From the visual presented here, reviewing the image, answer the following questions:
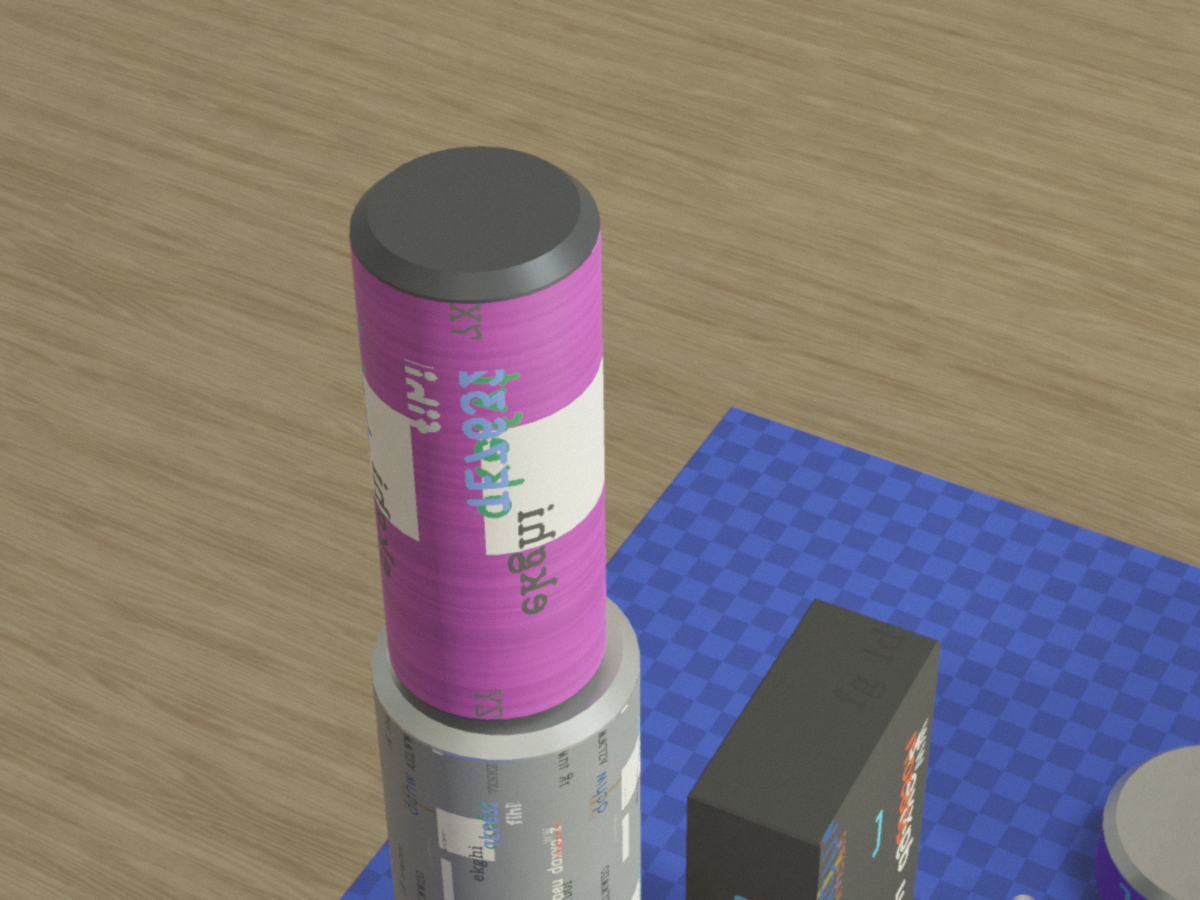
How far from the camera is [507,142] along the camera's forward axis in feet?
8.873

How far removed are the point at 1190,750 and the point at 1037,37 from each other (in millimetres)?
2010

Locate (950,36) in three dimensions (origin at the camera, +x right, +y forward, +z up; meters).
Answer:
(0.385, 2.847, 0.454)

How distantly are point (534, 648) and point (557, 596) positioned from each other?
0.015 m

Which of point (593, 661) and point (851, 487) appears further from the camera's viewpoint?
point (851, 487)

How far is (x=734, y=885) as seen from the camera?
745 mm

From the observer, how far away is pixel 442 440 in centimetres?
55.4

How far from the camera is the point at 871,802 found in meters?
0.755

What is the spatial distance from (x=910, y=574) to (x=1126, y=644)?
0.298 feet

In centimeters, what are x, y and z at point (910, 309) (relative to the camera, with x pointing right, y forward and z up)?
(29.8, 248.7, 13.5)

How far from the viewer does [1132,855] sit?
896mm

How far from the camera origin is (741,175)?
265.5cm

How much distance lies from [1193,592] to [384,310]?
584mm

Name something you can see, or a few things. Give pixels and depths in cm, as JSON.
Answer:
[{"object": "can", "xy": [485, 427], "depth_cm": 55.0}]

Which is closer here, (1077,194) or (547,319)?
(547,319)

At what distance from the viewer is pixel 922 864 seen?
0.939 metres

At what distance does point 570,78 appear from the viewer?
2794 millimetres

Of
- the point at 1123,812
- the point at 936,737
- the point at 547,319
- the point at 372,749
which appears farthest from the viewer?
the point at 372,749
